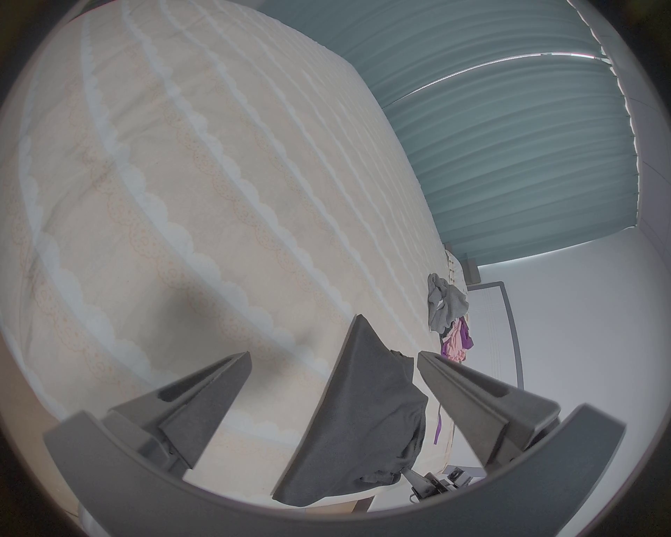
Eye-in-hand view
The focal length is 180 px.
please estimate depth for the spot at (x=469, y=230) 1432 mm.
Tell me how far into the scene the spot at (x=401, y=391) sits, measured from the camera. 276 mm.
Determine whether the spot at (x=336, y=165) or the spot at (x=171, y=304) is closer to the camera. The spot at (x=171, y=304).
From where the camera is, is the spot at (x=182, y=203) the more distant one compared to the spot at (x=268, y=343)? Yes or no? No.
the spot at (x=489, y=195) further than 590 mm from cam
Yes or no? Yes.
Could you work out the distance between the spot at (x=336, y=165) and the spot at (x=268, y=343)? 277 mm.
